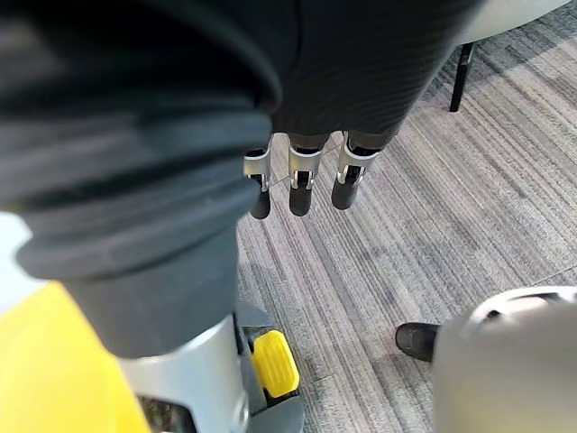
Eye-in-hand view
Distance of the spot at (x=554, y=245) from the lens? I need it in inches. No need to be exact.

around 19 inches

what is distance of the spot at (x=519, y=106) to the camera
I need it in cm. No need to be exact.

around 55 centimeters

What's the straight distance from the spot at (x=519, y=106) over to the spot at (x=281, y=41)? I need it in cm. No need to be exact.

around 74 centimeters

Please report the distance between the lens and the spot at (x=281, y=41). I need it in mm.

around 47 millimeters

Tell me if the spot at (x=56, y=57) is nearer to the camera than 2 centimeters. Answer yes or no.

no

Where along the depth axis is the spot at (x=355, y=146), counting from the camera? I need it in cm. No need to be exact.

around 11 centimeters

